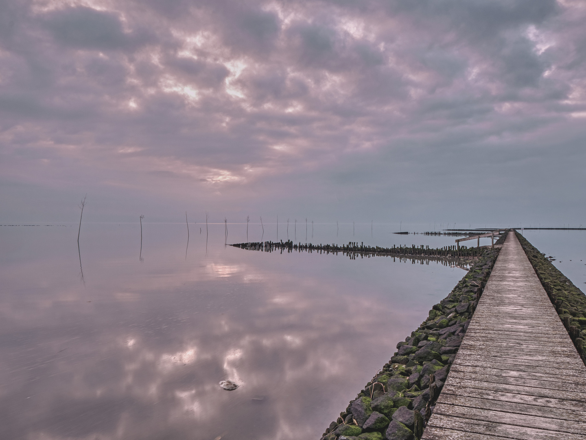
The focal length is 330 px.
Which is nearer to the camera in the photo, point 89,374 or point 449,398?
point 449,398

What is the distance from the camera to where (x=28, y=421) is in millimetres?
7283

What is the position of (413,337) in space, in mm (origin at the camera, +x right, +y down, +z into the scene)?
(3313, 3248, 8854)

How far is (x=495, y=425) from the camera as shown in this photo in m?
3.21

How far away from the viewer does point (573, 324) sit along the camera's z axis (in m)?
7.14

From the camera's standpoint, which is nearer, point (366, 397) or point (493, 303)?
point (366, 397)

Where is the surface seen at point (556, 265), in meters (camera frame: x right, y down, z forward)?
(25.20, 4.44, 30.28)

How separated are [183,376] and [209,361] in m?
1.00

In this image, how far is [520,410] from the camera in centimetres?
345

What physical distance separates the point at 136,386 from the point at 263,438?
13.4ft

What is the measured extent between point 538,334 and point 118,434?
27.3ft

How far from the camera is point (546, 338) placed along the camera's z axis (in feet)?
18.5

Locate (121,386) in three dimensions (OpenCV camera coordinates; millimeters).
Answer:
(-4408, 4290, 8635)

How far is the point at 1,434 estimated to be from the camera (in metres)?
6.87

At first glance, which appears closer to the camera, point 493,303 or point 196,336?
point 493,303

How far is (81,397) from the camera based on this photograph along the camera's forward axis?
321 inches

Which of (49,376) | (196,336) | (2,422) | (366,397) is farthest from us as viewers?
(196,336)

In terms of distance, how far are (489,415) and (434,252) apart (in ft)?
128

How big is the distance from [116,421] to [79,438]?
0.65 m

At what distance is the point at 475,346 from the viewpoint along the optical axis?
5405 millimetres

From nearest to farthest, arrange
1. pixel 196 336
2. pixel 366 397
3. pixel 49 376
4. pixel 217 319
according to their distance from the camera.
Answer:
1. pixel 366 397
2. pixel 49 376
3. pixel 196 336
4. pixel 217 319

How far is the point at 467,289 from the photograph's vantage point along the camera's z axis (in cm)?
1194

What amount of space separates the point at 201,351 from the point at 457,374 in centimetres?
839
